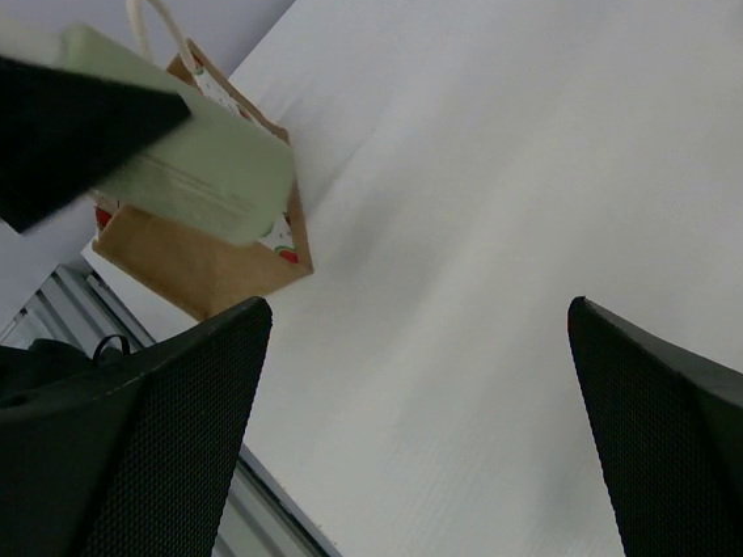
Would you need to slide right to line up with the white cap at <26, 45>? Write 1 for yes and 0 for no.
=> 0
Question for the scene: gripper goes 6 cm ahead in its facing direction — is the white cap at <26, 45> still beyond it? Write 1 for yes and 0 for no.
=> 1
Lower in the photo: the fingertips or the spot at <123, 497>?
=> The spot at <123, 497>.
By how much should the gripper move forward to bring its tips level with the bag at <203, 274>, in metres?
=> 0.197 m.
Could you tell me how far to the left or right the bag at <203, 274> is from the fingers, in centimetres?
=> 20.4 cm left.
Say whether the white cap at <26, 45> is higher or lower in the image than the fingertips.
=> Higher.
